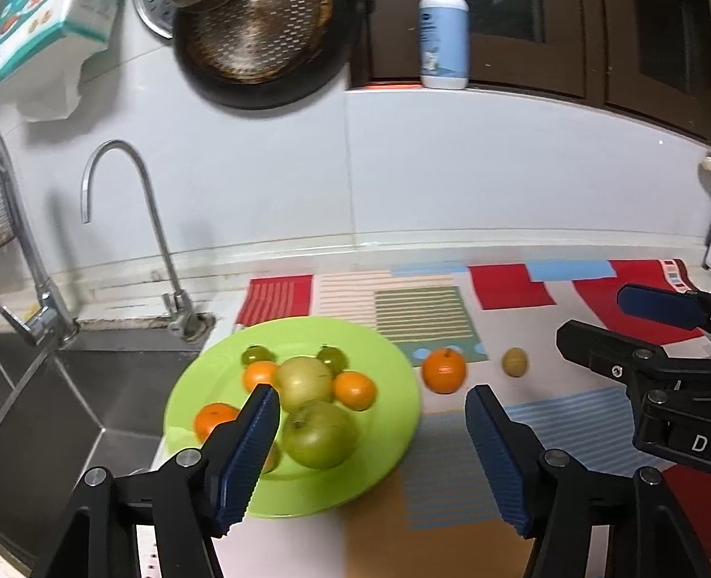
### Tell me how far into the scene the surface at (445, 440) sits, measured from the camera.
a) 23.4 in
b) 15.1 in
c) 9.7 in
c

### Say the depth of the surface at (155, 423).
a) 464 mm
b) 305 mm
b

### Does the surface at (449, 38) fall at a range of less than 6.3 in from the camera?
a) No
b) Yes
a

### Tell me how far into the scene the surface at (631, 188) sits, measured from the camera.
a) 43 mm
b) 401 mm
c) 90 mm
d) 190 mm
b

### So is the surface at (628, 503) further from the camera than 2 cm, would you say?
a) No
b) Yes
b

